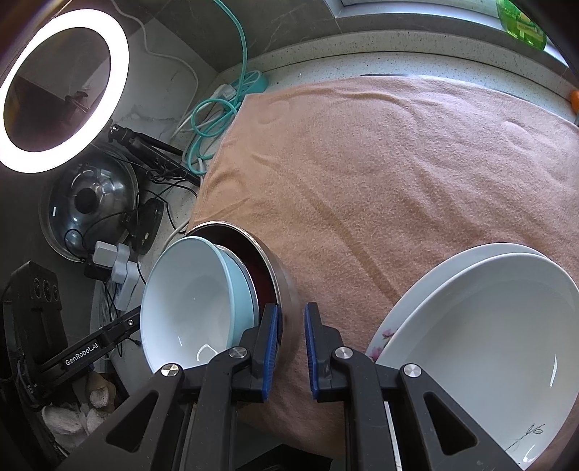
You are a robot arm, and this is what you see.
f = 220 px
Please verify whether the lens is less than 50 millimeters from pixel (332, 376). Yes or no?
No.
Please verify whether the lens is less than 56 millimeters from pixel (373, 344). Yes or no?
No.
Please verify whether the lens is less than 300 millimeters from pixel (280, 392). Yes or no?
Yes.
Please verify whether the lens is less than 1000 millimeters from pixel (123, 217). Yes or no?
Yes.
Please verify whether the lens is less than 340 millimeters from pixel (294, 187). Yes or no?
Yes.
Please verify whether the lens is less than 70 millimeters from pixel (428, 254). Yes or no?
No.
